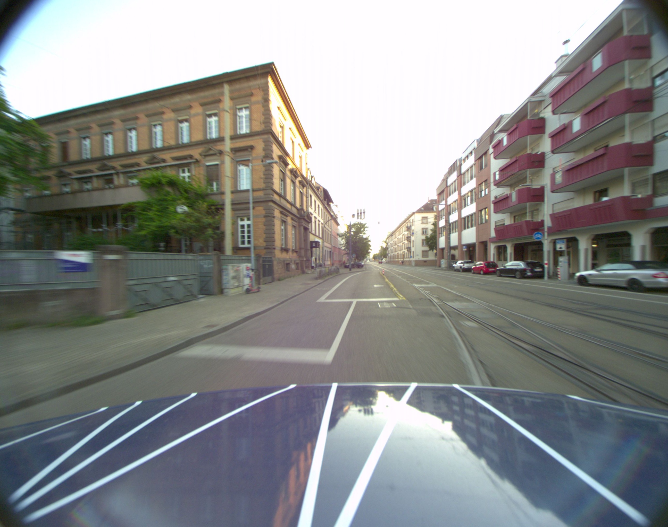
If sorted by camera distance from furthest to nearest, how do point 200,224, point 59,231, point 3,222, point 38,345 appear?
1. point 3,222
2. point 59,231
3. point 200,224
4. point 38,345

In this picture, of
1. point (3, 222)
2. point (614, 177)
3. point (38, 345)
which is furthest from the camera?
point (3, 222)

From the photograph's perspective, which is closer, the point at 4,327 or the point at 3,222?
the point at 4,327

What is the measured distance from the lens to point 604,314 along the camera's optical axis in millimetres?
6890

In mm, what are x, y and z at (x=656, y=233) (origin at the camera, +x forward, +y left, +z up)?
(15256, -20863, 2105)

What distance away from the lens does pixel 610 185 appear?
14064 millimetres

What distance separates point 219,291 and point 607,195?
2452cm

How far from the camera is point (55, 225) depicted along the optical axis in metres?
22.7

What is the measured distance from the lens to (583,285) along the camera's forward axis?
523 inches

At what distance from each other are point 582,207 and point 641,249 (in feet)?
11.5

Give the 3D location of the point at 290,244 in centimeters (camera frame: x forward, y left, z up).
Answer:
(2146, 409, 197)

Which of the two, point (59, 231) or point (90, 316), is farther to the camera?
point (59, 231)

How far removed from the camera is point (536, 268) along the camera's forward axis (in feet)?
58.4

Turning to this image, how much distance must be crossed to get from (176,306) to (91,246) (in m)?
13.1

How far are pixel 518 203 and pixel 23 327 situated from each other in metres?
28.1

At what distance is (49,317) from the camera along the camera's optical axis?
555cm

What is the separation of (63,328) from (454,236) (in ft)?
142

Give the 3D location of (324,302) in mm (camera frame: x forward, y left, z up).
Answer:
(10092, 478, -1583)

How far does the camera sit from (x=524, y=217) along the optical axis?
22.4m

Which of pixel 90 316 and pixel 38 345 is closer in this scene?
pixel 38 345

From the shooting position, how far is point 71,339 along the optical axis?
17.0 feet

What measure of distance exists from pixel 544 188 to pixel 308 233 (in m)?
21.8

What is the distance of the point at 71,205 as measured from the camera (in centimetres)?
1789
